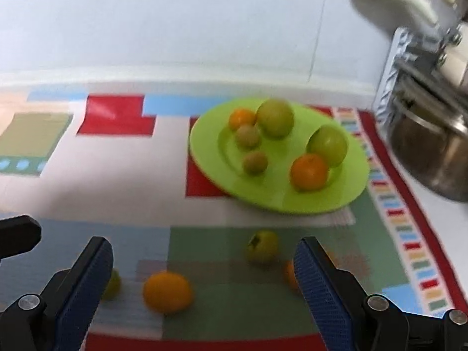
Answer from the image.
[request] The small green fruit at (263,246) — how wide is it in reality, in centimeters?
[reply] 2.7
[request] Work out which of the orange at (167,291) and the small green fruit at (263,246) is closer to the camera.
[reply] orange
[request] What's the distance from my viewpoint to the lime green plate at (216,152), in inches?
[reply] 13.9
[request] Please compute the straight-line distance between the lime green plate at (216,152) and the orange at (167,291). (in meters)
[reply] 0.187
